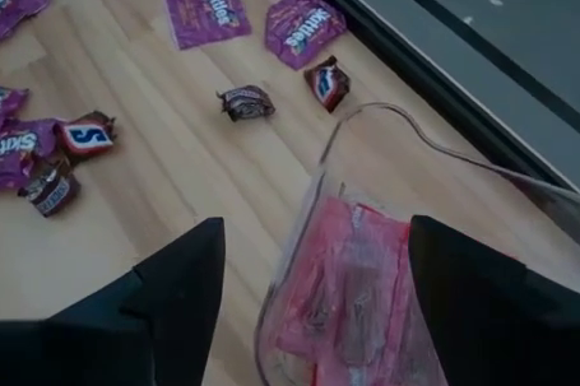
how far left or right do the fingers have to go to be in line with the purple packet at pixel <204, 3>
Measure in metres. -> From here, 0.076 m left.
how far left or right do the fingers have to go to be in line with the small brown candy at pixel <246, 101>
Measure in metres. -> From here, 0.029 m left.
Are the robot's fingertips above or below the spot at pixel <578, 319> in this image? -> In the image, the robot's fingertips are above the spot at pixel <578, 319>.
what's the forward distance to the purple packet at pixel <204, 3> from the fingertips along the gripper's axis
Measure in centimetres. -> 34.7 cm.
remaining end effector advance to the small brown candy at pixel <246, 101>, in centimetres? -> 24.0 cm.
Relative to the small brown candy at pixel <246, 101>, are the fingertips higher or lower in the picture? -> The fingertips are lower in the picture.
